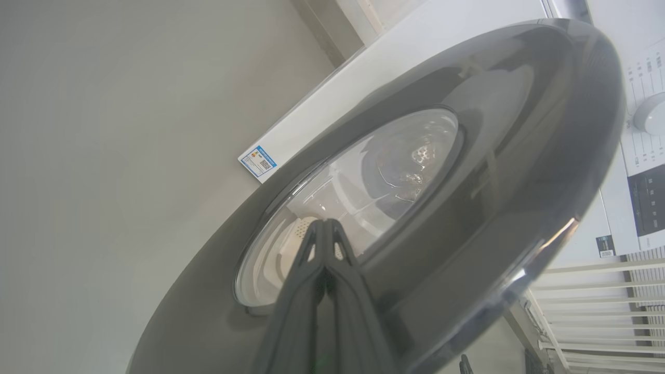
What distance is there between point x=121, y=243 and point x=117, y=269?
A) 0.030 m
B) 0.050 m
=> B
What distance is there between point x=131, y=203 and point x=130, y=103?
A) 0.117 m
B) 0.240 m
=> B
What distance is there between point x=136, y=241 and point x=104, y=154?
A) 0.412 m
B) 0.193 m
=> B
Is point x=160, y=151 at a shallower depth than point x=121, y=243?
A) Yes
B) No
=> B
